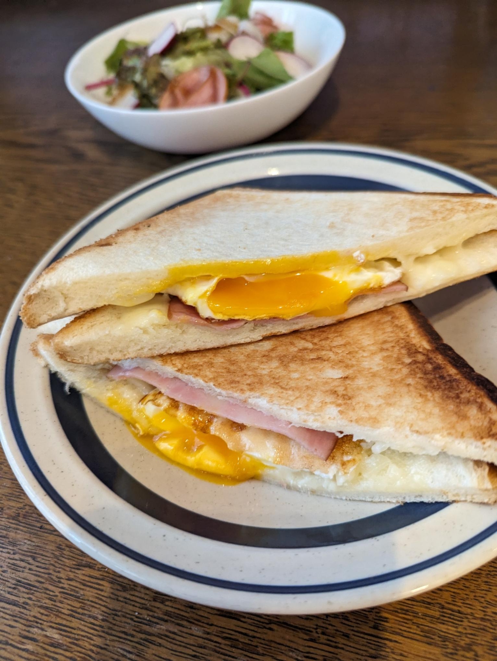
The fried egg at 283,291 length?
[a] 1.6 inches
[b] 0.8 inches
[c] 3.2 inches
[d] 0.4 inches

[c] 3.2 inches

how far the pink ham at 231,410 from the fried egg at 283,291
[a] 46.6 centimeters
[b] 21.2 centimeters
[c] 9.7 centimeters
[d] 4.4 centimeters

[d] 4.4 centimeters

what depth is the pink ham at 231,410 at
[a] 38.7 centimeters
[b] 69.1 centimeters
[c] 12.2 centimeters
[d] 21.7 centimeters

[d] 21.7 centimeters

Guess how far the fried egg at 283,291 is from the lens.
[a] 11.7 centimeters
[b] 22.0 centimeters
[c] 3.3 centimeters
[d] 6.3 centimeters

[b] 22.0 centimeters

